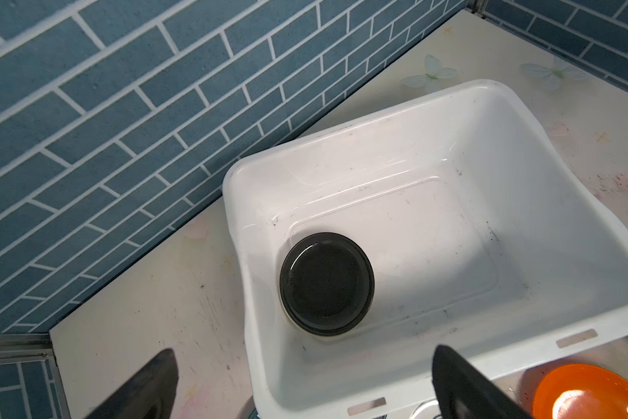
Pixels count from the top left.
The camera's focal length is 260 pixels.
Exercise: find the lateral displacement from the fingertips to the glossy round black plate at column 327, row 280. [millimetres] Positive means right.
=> 44
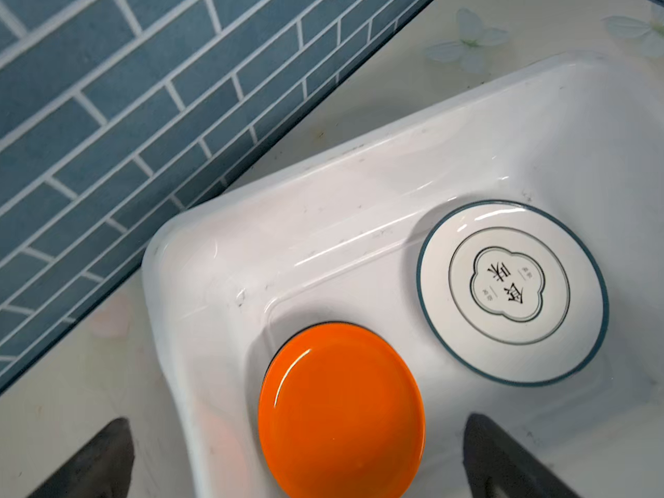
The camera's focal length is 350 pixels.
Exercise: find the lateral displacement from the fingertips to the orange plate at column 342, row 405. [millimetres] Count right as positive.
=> 48
